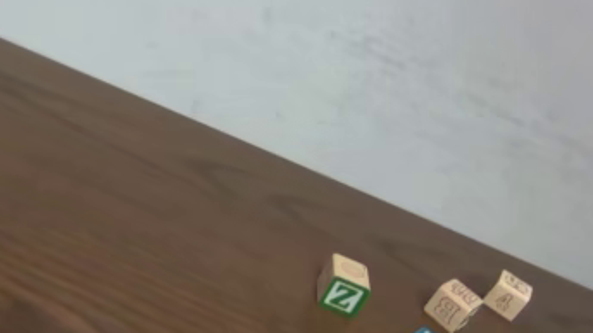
Question: Tell me whether the white wall at (361,37) is closer to the camera than the point at (28,225). Reply YES or NO.
Answer: NO

Question: What distance separates the point at (369,168) from the camera? Tell me briefly.
Answer: 63.2 cm from the camera.

Question: How far does the white wall at (361,37) sit from the point at (28,225)? Tell me briefly.
Answer: Just about 36.8 cm.

Question: How far is the point at (490,268) from me, looking through this camera? Tell me briefly.
Answer: Somewhere near 61.6 cm.

Question: Looking at this photo, what's the depth of the point at (64,19)? Answer in a sentence.
Answer: It's about 57.1 cm away.

